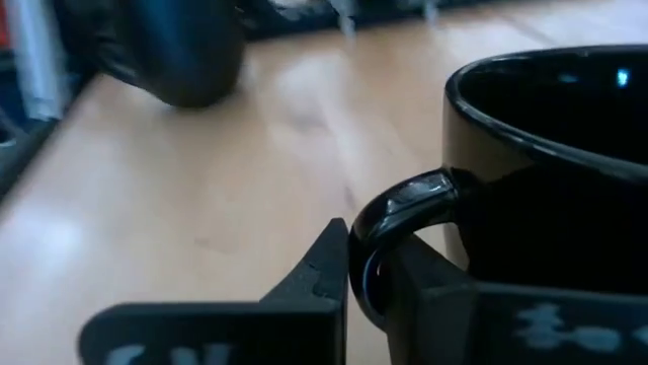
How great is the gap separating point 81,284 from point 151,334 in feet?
0.60

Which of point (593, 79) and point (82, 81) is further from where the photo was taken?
point (82, 81)

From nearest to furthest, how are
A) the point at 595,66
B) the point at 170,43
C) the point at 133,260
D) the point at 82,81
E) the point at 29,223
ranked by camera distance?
the point at 595,66, the point at 133,260, the point at 29,223, the point at 170,43, the point at 82,81

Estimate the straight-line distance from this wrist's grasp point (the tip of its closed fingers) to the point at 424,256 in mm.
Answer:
34

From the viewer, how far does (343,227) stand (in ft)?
0.32

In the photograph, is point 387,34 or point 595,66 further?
point 387,34

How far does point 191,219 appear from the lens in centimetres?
20.2

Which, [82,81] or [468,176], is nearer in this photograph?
[468,176]

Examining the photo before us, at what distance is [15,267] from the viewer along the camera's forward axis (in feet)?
0.62

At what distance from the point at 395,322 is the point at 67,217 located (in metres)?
0.23

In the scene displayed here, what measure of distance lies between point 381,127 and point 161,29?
0.18 metres

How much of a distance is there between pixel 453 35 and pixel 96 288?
40.4 centimetres

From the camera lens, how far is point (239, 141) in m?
0.26

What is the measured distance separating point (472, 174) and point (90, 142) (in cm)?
30.9

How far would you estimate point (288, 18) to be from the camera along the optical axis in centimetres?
40.1

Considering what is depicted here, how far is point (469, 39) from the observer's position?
36.5cm

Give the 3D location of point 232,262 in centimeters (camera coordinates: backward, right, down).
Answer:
(-17.6, -4.8, 4.3)

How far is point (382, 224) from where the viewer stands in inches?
3.41

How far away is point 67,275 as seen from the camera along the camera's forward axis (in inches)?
7.06

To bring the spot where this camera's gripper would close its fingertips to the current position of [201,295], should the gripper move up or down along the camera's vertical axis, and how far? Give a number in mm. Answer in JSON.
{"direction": "down", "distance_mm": 38}

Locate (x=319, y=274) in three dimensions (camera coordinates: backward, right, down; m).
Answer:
(-0.069, -0.001, 0.019)

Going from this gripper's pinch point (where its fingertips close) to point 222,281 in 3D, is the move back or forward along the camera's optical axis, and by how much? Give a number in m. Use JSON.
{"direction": "forward", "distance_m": 0.059}

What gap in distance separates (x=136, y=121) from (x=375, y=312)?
297 mm

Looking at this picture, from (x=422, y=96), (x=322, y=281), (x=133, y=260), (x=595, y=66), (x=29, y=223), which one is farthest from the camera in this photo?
(x=422, y=96)

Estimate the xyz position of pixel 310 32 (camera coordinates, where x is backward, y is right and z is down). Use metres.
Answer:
(-0.421, -0.016, -0.191)

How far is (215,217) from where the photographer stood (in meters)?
0.20

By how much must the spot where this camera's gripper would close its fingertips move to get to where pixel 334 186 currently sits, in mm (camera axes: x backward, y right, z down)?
(-103, -3, -16)
